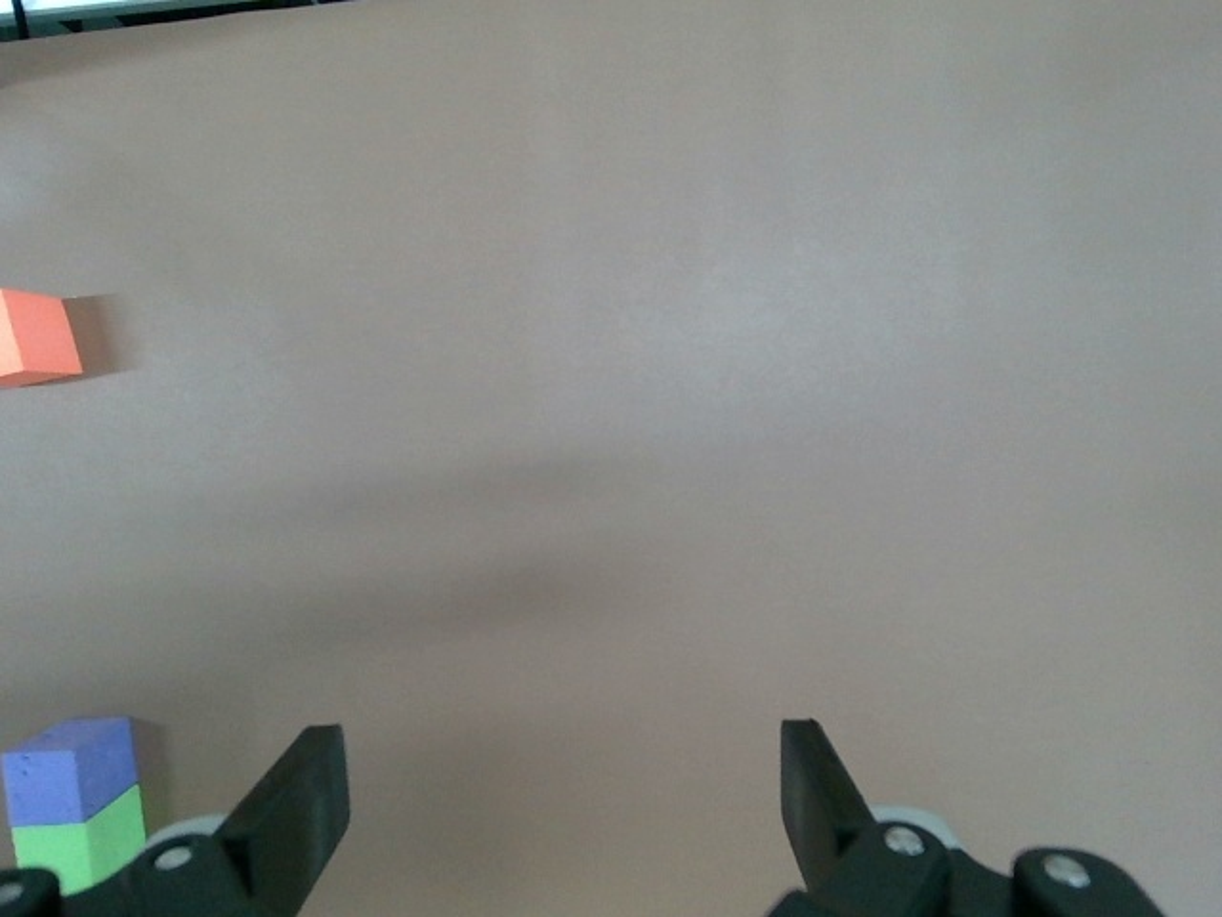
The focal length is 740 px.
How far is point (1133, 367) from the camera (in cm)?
57.1
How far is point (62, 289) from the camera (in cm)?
60.1
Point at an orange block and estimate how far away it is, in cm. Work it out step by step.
Pixel: (39, 335)
Opposite edges: (42, 295), (42, 381)
Size in pixels = 381 - 295 = 86 px
Real size: about 7.0 cm
Distance from the camera = focal length * real size / size in pixels = 740 * 7.0 / 86 = 60.2 cm
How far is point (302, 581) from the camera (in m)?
0.617
